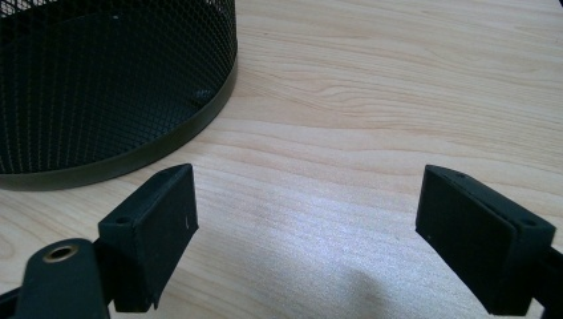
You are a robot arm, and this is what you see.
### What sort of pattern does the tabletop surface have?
It has a pale wood-grain pattern with wavy lines.

### Tell me how far into the scene the spot at pixel [223, 156] sits, measured from the camera.
Approx. 156 mm.

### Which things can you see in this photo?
A dark mesh basket, two gripper jaws, a light wooden surface

### In this picture, how far from the camera is the basket at pixel [100, 80]?
Approx. 112 mm.

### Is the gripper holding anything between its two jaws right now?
No, there is nothing between the jaws.

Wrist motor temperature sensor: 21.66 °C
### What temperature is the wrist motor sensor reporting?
21.66 °C

